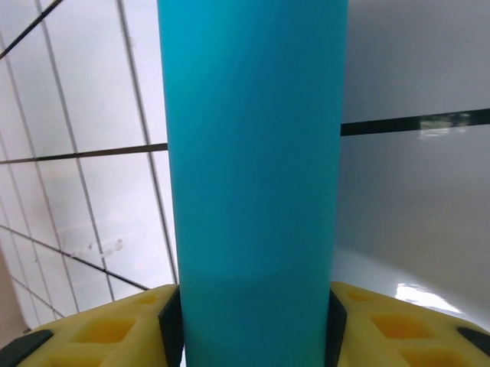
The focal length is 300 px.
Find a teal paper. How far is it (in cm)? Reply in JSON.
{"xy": [254, 66], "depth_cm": 6.0}
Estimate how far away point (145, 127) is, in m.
0.17
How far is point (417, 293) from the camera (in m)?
0.10
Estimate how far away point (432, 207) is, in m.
0.09
